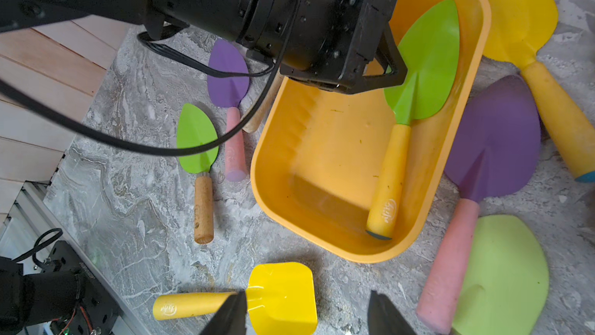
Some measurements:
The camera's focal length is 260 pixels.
In the picture, would the yellow handle near <589, 159> be moved right or left to get to the pink handle near <440, 294>?
Left
In this photo, which way must the pink handle near <440, 294> travel vertically to reach the yellow handle near <589, 159>: up or down?
Up
Determine whether a 3 cm forward translation of the gripper leaves the fingertips short of the point level with the pink handle near <440, 294>.
Yep
